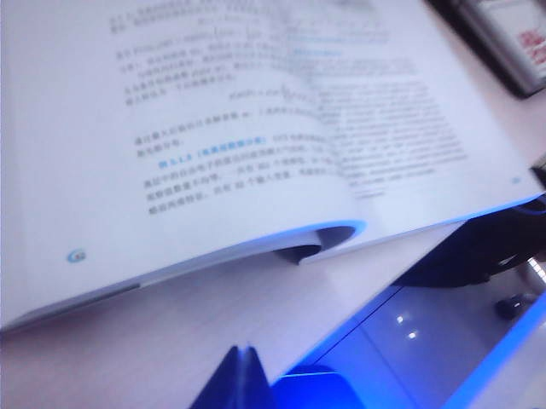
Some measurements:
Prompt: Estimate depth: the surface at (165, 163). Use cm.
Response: 14.9 centimetres

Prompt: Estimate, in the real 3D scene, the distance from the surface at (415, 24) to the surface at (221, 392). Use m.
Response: 0.334 metres

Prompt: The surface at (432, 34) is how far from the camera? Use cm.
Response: 33.0 centimetres

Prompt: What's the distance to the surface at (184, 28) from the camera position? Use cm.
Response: 17.3 centimetres

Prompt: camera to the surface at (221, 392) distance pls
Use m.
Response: 0.080 metres

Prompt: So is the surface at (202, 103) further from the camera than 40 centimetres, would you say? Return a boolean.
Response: False

